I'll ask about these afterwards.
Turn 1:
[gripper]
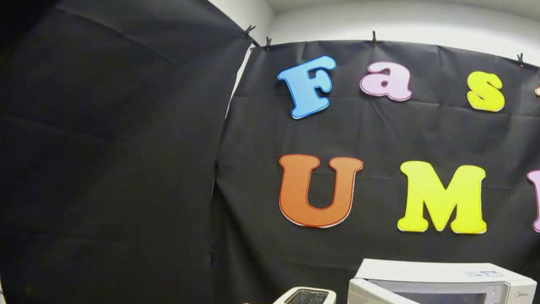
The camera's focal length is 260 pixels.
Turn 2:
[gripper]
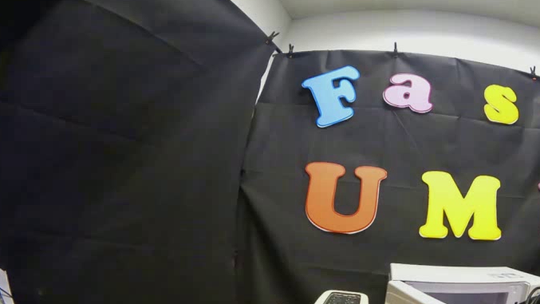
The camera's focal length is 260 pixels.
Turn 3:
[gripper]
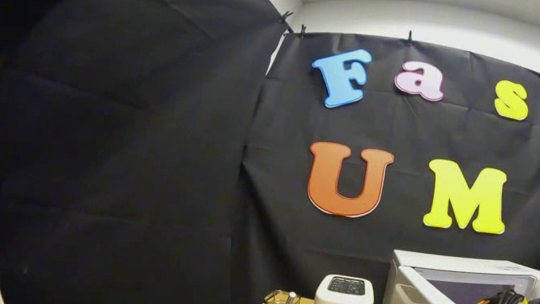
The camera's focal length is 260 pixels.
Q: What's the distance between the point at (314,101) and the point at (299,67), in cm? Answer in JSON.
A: {"estimate_cm": 22.4}
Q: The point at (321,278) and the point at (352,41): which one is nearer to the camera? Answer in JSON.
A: {"estimate": "point at (321,278)"}
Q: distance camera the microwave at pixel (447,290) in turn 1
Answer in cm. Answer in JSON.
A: {"estimate_cm": 30.2}
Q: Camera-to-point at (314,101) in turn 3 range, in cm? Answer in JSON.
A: {"estimate_cm": 102.6}
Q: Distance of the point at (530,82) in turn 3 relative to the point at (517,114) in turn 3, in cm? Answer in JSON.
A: {"estimate_cm": 27.8}
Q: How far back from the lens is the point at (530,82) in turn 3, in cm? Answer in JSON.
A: {"estimate_cm": 71.1}
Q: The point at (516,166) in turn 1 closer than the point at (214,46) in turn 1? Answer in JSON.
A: {"estimate": true}
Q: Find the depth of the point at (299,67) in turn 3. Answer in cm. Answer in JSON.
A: {"estimate_cm": 111.4}
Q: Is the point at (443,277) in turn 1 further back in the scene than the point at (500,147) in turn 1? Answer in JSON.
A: {"estimate": false}
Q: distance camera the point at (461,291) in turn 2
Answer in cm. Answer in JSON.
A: {"estimate_cm": 31.1}
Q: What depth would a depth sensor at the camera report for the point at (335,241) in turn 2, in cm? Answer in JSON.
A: {"estimate_cm": 80.3}
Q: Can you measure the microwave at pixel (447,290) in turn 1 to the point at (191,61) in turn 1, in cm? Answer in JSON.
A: {"estimate_cm": 114.0}
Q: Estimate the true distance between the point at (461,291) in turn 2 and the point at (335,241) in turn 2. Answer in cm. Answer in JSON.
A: {"estimate_cm": 51.3}
